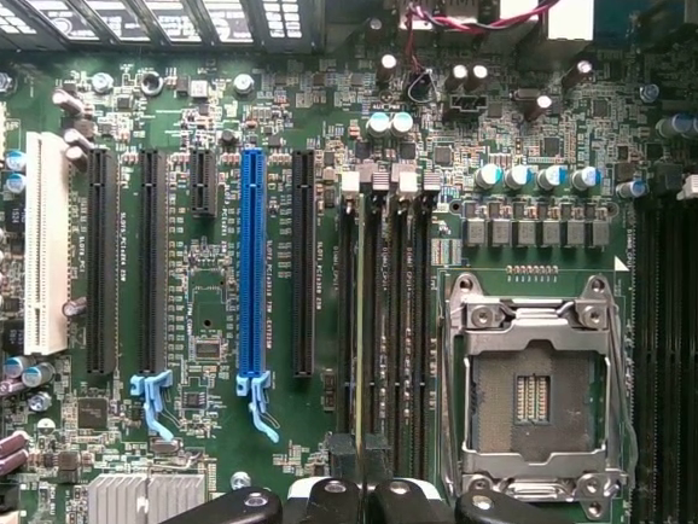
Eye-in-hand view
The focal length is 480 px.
Q: How far off is the surface at [477, 216] from whoever took this picture?
a: 44 mm b: 204 mm c: 95 mm d: 437 mm
A: b: 204 mm
Q: The surface at [329, 227] is how far from the camera?
a: 201 mm b: 48 mm c: 99 mm
A: a: 201 mm
Q: Let me know the depth of the surface at [196, 25].
a: 324 mm b: 179 mm c: 99 mm
A: b: 179 mm
Q: Give me the direct distance from the surface at [88, 361] to the surface at [265, 166].
a: 49 mm b: 107 mm
A: b: 107 mm
Q: Range to the surface at [51, 283]?
a: 1229 mm b: 346 mm c: 184 mm d: 653 mm
A: c: 184 mm
Q: If you stretched a string from the surface at [620, 500] straight to the surface at [196, 25], how long would it be?
a: 79 mm b: 144 mm c: 262 mm
A: c: 262 mm
Q: Let me know the depth of the surface at [88, 361].
a: 50 mm b: 96 mm c: 186 mm
A: c: 186 mm
Q: quick q: the surface at [620, 500] under 100 mm from the cam?
a: No b: Yes
A: a: No
